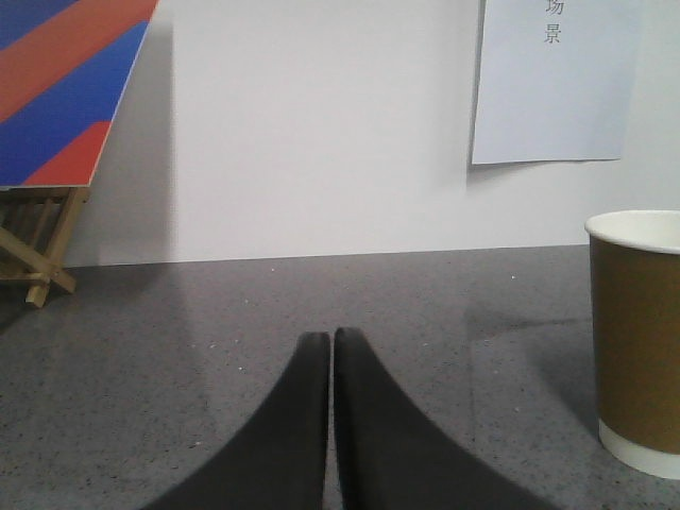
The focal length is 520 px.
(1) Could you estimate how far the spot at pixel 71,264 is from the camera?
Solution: 673 millimeters
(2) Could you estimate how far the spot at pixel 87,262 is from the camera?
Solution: 674 millimeters
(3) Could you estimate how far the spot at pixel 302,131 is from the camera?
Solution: 644 millimeters
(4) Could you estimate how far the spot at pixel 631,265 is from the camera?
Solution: 259 millimeters
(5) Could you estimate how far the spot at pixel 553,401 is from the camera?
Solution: 348 millimeters
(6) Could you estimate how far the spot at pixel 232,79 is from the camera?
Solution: 626 millimeters
